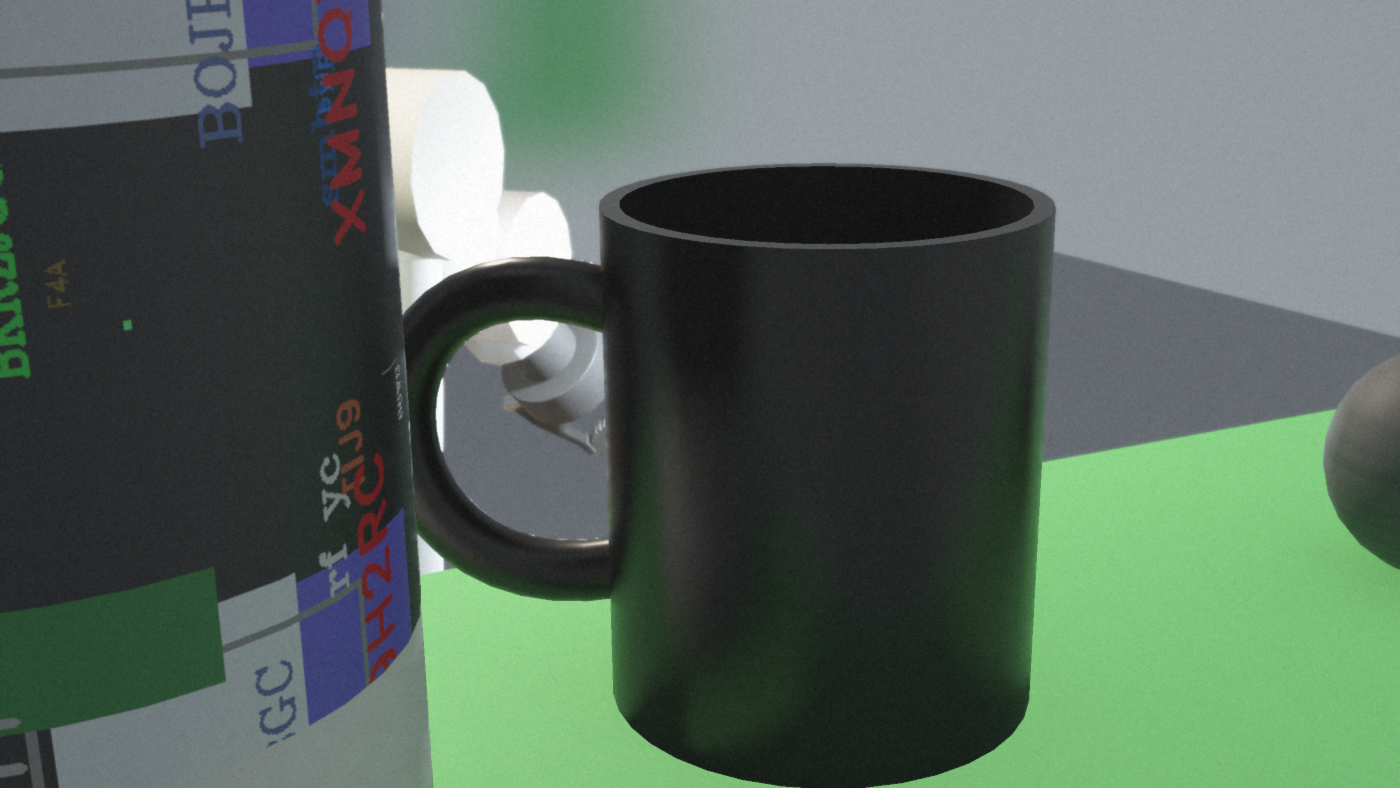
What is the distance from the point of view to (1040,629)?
0.284 m

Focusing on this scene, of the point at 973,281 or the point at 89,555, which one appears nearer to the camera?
the point at 89,555

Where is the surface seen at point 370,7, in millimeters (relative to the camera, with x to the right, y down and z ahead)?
(-35, -41, 172)

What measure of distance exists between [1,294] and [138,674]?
3.9cm

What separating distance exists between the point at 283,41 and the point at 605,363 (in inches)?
3.82

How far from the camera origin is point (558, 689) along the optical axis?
0.868ft

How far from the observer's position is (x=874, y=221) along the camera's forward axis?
0.895 feet

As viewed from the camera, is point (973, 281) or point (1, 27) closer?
point (1, 27)

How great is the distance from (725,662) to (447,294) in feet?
0.225

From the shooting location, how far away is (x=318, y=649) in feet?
0.563

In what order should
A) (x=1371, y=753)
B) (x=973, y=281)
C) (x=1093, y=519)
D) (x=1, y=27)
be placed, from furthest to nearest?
1. (x=1093, y=519)
2. (x=1371, y=753)
3. (x=973, y=281)
4. (x=1, y=27)

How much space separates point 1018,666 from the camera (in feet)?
0.810

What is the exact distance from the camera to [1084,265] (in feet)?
21.043

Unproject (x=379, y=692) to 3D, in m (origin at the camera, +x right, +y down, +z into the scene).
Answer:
(-0.036, 0.033, 0.183)

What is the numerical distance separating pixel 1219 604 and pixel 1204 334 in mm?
5384

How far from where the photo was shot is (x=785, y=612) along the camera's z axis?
0.745ft

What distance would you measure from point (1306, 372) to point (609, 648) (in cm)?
508.7

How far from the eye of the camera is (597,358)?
48.98 inches

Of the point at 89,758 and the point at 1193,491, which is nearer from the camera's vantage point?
the point at 89,758

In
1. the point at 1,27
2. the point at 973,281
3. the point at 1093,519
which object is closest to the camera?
the point at 1,27

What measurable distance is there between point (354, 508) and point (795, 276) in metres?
0.068

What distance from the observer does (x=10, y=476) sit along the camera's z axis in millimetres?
146

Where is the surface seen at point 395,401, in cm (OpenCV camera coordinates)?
(-3.4, 0.1, 18.4)
